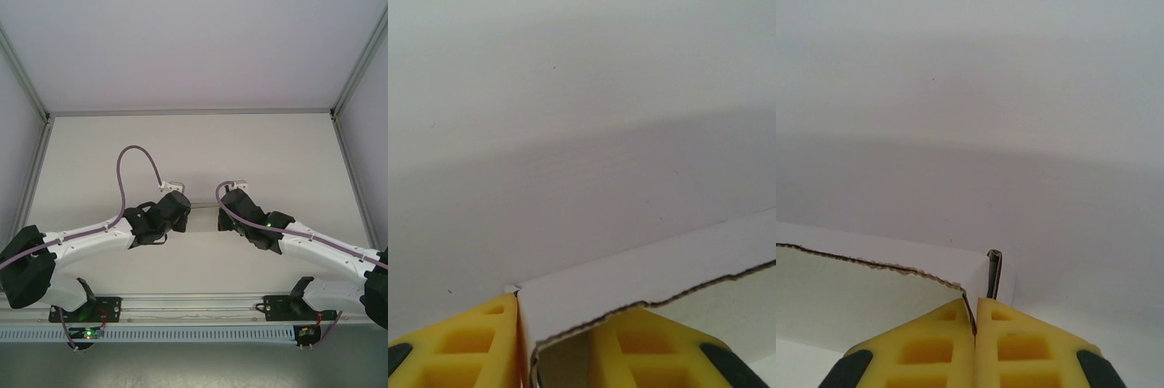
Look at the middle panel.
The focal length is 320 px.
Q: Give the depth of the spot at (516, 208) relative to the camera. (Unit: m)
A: 0.189 m
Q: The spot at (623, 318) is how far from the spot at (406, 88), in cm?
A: 19.1 cm
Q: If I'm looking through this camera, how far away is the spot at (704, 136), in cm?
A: 23.4 cm
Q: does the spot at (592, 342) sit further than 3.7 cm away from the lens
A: yes
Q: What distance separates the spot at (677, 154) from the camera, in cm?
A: 22.4 cm
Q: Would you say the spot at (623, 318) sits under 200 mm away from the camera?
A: yes
